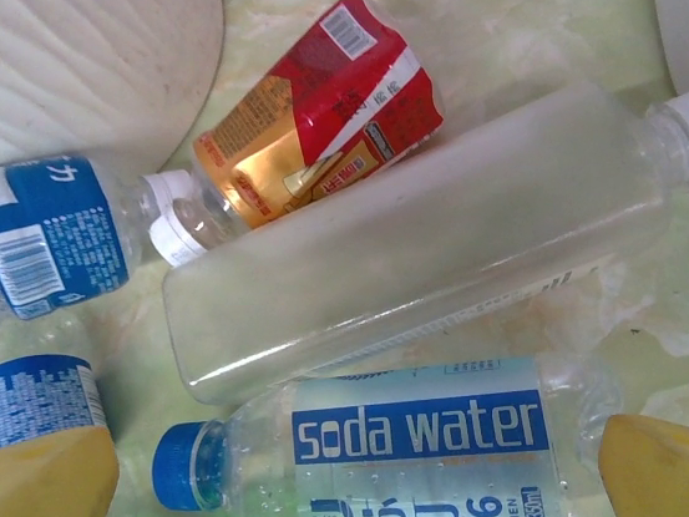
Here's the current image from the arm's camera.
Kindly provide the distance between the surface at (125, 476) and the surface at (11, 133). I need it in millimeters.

163 mm

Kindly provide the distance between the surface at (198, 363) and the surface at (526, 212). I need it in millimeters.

122 mm

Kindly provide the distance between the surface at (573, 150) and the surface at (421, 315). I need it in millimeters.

70 mm

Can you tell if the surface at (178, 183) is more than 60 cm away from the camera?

nope

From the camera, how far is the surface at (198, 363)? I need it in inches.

6.8 in

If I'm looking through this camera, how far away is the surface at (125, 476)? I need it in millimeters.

232 mm

